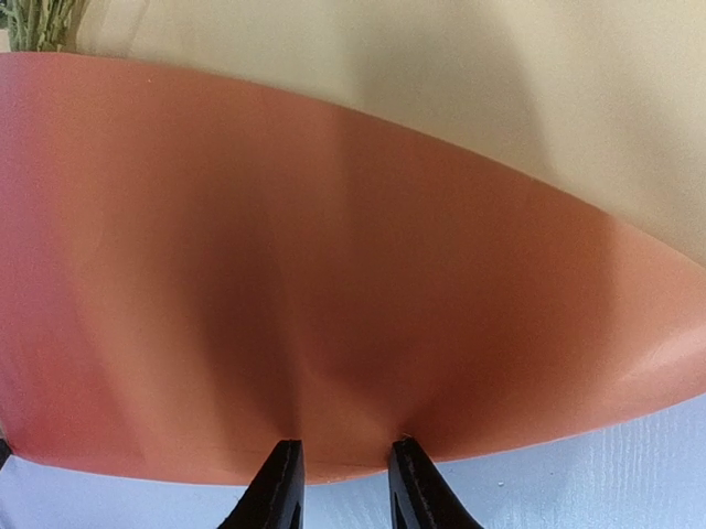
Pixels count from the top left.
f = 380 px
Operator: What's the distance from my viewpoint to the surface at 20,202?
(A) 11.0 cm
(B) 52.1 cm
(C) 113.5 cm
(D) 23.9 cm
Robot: (A) 11.0 cm
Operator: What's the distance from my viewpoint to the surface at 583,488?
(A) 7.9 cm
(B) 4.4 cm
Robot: (A) 7.9 cm
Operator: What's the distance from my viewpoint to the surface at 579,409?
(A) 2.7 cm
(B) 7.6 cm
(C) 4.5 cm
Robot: (B) 7.6 cm
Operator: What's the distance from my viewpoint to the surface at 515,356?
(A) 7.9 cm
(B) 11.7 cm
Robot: (A) 7.9 cm
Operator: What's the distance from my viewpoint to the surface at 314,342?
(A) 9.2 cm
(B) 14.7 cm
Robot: (A) 9.2 cm
